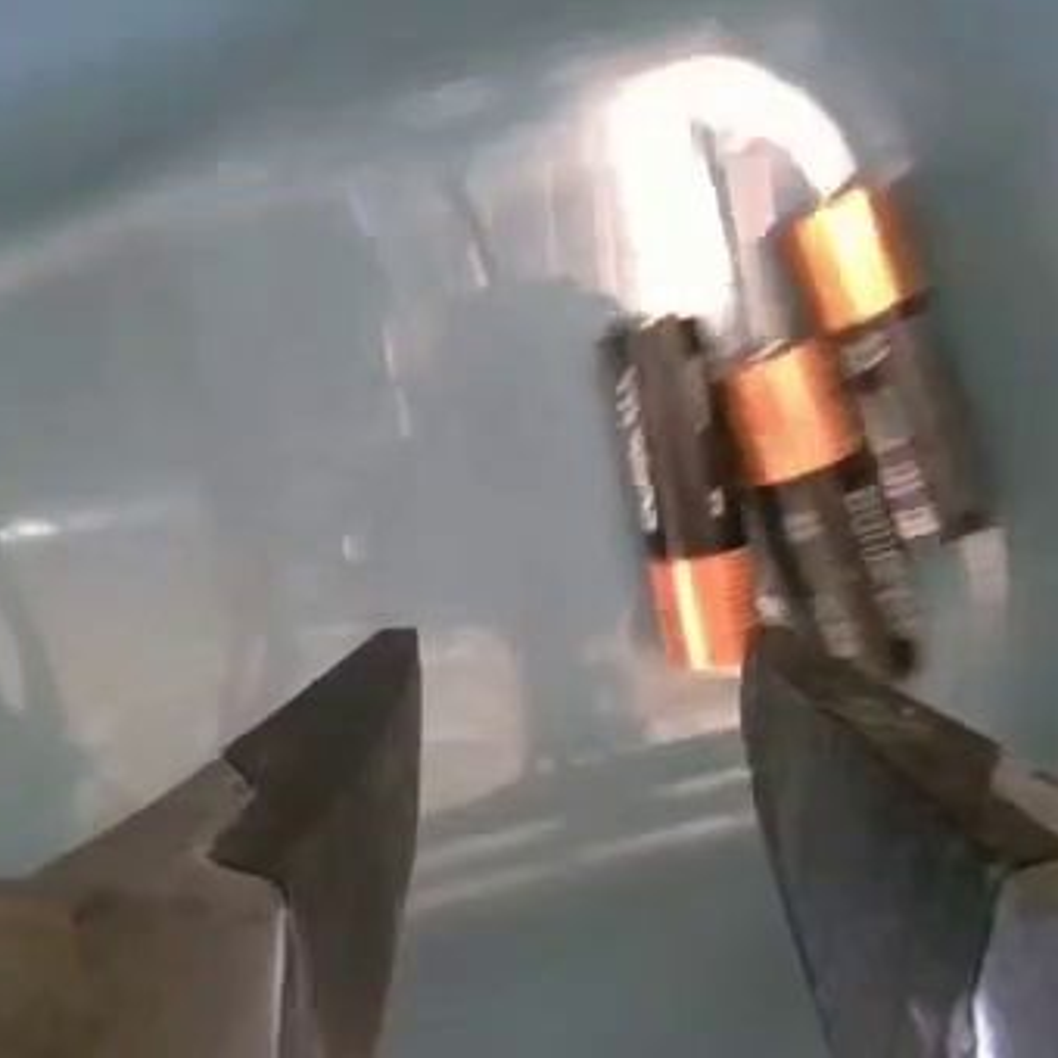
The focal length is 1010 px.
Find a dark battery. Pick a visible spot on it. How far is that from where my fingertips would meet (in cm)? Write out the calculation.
Where the fingertips would meet: pixel (581, 681), depth ≈ 10.9 cm
Dark battery: pixel (810, 465), depth ≈ 13.0 cm
Forward = object depth − fingertip depth = 13.0 − 10.9 = 2.1 cm
Right of the fingertips ≈ 3.2 cm
Down from the fingertips ≈ -2.4 cm
Straight-line distance = √(forward² + right² + down²) = √(2.1² + 3.2² + (-2.4)²) = 4.5 cm
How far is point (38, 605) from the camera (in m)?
0.151
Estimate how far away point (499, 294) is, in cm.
14.1
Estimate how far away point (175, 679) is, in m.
0.152
